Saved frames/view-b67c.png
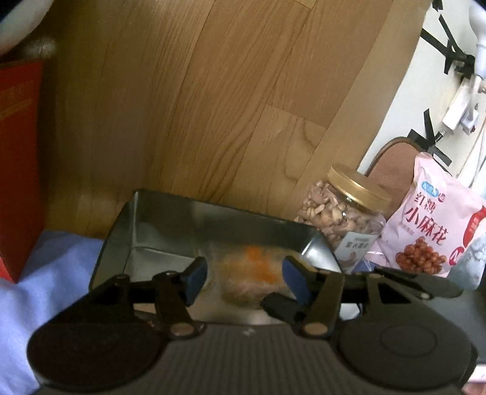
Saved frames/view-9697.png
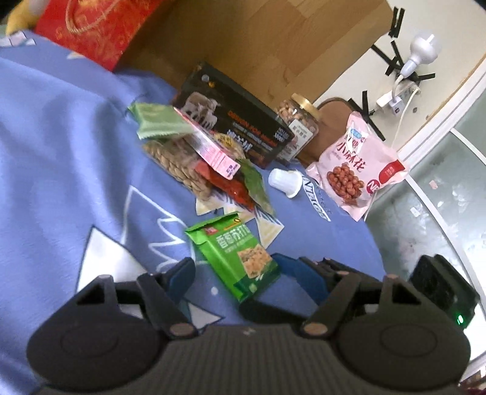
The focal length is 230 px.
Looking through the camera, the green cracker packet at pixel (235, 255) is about 176 mm away.
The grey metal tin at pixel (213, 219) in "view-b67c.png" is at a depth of 217 mm.
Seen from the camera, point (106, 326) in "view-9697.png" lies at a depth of 53 mm.
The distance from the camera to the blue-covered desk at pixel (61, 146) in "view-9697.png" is 132 mm.
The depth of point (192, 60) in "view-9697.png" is 393 mm.
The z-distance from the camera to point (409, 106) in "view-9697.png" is 562 mm.
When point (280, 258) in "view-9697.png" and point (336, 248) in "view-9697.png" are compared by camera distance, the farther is point (336, 248) in "view-9697.png".
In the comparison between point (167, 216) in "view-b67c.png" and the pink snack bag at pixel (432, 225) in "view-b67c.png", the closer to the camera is point (167, 216) in "view-b67c.png".
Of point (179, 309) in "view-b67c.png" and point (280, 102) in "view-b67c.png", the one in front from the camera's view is point (179, 309) in "view-b67c.png".
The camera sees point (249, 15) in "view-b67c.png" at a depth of 151 mm.
